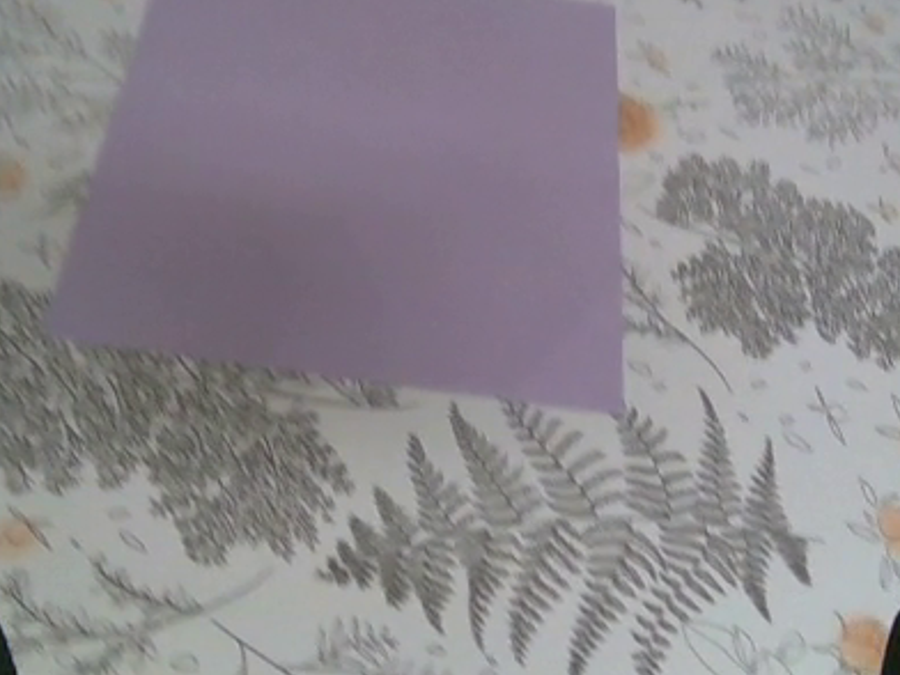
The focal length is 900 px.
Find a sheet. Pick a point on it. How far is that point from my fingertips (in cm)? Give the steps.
Where the fingertips would meet: pixel (445, 650), depth ≈ 9.4 cm
Sheet: pixel (352, 161), depth ≈ 34.1 cm
Ahead = object depth − fingertip depth = 34.1 − 9.4 = 24.7 cm
Right of the fingertips ≈ -3.1 cm
Down from the fingertips ≈ -9.6 cm
Total distance = √(ahead² + right² + down²) = √(24.7² + (-3.1)² + (-9.6)²) = 26.7 cm
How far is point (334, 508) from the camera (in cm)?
27.9
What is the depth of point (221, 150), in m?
0.335
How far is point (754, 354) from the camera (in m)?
0.325
